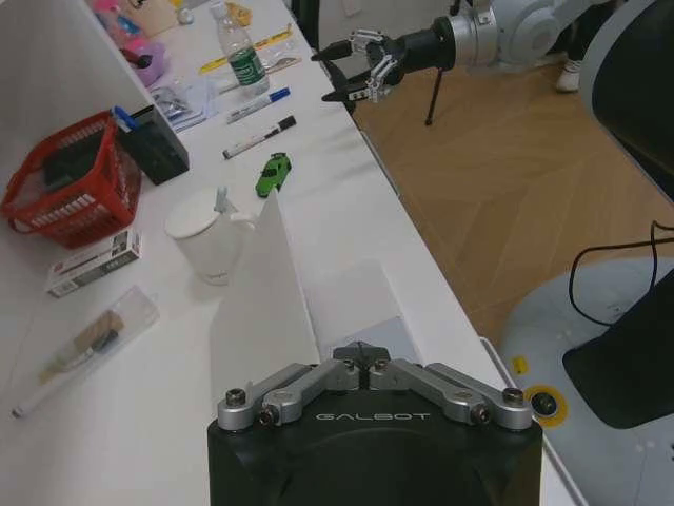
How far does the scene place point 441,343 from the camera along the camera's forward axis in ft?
1.301

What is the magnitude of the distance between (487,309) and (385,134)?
1.062 m

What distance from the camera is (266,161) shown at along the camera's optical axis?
701mm

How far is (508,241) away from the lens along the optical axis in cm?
137.6

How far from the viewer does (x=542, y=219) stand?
139.3 centimetres

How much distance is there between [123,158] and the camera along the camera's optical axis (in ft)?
2.428

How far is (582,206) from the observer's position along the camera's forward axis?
1.386m

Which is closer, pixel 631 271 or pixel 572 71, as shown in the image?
pixel 631 271

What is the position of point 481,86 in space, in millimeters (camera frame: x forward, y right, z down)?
(2008, 701, -835)

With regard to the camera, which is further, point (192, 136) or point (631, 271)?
point (631, 271)

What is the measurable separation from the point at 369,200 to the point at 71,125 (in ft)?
2.038

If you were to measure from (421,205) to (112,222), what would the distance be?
1.157m

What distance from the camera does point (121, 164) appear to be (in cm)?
72.6

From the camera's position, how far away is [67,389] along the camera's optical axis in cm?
51.3

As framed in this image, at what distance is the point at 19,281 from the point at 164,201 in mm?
249

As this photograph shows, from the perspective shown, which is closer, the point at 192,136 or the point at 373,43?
the point at 373,43

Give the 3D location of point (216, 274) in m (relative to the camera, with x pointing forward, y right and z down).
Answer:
(0.522, -0.153, 0.020)
